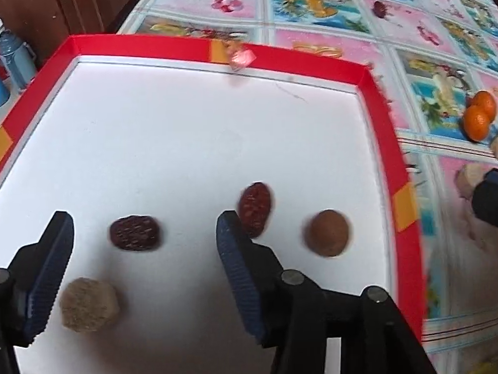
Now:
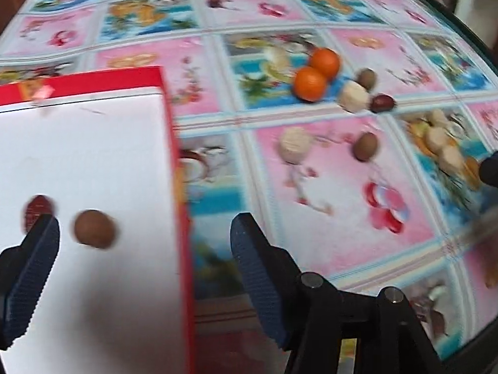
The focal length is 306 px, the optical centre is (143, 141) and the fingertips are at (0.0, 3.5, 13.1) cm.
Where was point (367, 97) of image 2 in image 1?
out of view
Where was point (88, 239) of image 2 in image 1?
[324, 244]
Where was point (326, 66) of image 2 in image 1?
[488, 110]
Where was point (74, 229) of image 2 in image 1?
[310, 230]
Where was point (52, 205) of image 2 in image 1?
[272, 197]
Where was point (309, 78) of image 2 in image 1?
[479, 118]
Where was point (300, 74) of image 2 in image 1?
[471, 112]
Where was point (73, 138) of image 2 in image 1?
[278, 120]
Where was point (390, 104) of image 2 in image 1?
out of view
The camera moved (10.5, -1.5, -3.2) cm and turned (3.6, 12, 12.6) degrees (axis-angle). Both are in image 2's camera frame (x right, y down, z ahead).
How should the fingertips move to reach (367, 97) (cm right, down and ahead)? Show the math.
In image 1: out of view, so can't triangulate
Depth: about 21.8 cm
Right of the camera: about 20.1 cm
Down from the camera: about -3.9 cm
From the fingertips = (right, down, depth) - fingertips = (20.1, -3.9, 21.8) - (0.0, 3.5, 13.1) = (20.1, -7.4, 8.7) cm
Would closing now pinch that exact spot? no
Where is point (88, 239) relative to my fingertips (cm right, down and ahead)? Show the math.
In image 1: (324, 244)
Lens distortion: too large to triangulate
Depth: about 17.0 cm
Right of the camera: about -3.2 cm
Down from the camera: about 5.7 cm
From the fingertips = (right, down, depth) - fingertips = (-3.2, 5.7, 17.0) - (0.0, 3.5, 13.1) = (-3.2, 2.2, 3.9) cm
Would closing now pinch that exact spot? no
